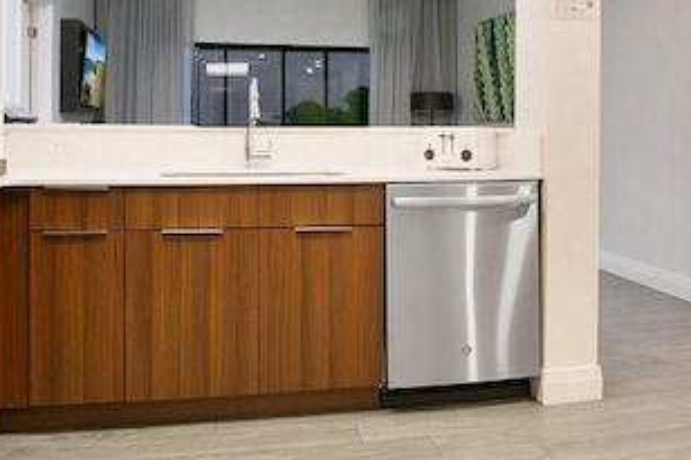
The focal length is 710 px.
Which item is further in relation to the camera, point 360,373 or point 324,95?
point 324,95

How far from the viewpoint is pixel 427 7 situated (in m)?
8.68

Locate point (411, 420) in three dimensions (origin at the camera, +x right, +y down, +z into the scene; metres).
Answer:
(0.26, 0.72, 2.83)

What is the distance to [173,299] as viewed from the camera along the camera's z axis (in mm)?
2734

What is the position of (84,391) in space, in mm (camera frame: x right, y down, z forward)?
(-936, 569, 2761)

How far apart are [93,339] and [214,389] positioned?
47 centimetres

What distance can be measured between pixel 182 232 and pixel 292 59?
6.50 m

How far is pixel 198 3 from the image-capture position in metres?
8.41

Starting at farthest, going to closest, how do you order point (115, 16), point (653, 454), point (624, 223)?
1. point (115, 16)
2. point (624, 223)
3. point (653, 454)

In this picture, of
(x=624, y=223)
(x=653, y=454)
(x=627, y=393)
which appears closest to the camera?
(x=653, y=454)

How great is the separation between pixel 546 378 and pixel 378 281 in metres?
0.81

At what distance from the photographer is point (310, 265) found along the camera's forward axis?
2773mm

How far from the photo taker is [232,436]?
2.73 meters

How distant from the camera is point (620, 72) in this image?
5079 mm

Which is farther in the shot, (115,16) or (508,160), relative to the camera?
(115,16)

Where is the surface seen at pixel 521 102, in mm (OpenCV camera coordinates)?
(798, -578, 3089)

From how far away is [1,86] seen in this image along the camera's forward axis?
352 cm

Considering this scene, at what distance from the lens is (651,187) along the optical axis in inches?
189

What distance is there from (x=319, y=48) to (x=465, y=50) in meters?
1.84

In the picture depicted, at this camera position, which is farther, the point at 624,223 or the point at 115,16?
the point at 115,16

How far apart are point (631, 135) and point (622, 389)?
8.42ft

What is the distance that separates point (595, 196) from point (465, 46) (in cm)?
592

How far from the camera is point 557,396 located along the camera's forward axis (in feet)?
9.67
